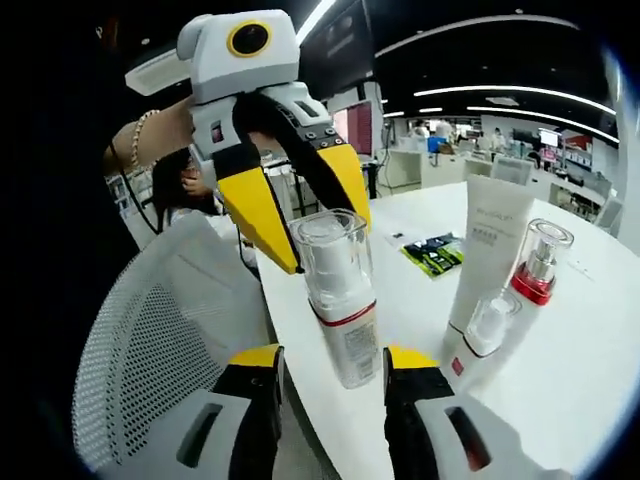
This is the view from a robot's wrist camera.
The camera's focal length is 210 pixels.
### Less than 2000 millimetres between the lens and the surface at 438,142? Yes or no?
No

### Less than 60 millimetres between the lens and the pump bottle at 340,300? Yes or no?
No

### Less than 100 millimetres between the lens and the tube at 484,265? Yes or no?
No

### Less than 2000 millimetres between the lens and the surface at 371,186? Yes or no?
Yes

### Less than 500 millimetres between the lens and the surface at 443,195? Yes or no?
No

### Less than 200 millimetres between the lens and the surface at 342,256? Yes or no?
Yes

